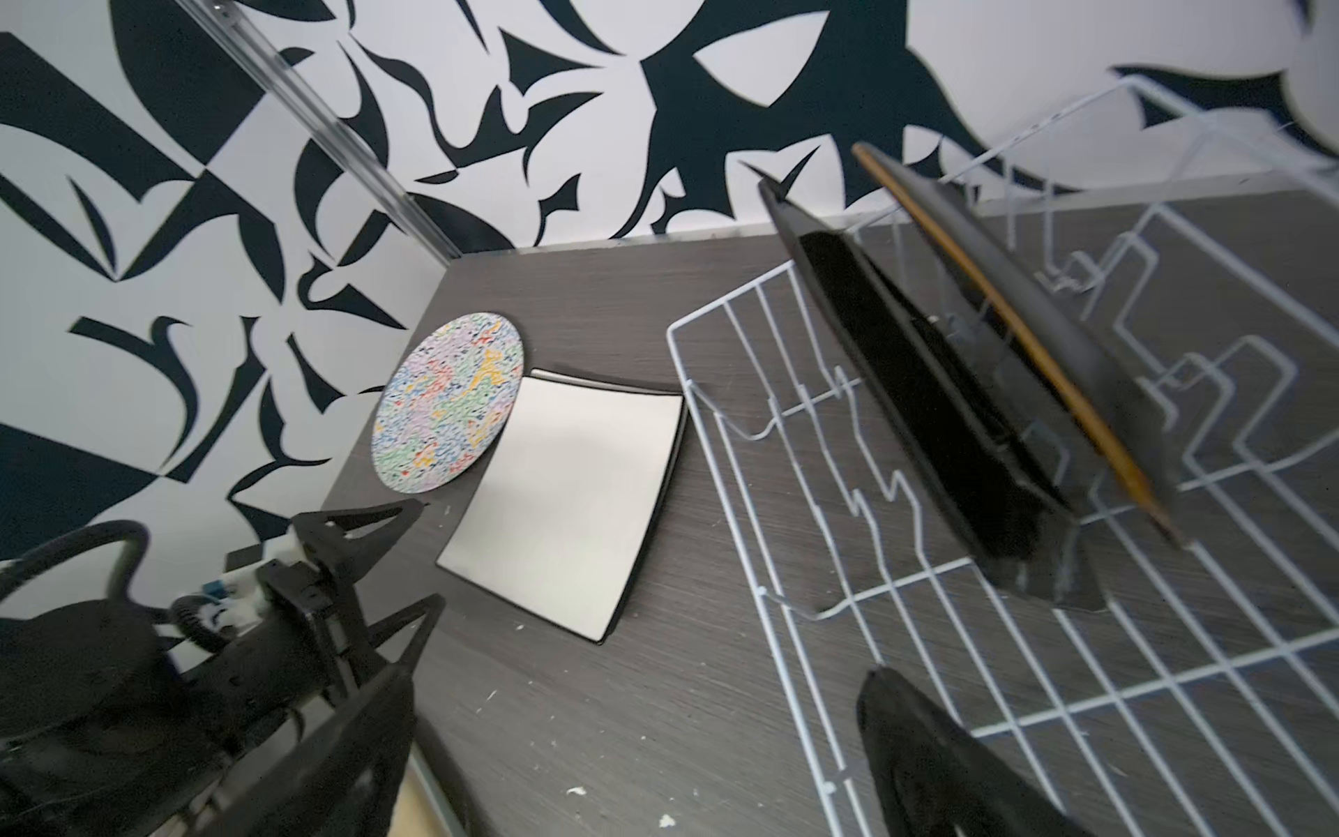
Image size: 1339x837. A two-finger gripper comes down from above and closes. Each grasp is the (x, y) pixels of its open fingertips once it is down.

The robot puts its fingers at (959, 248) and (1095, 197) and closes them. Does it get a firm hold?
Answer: No

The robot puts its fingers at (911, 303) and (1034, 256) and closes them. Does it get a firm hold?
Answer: Yes

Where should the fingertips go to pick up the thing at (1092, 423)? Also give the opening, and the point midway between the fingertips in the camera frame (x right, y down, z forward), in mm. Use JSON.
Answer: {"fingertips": [[921, 324], [1048, 263]], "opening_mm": 53, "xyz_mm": [151, -53, 206]}

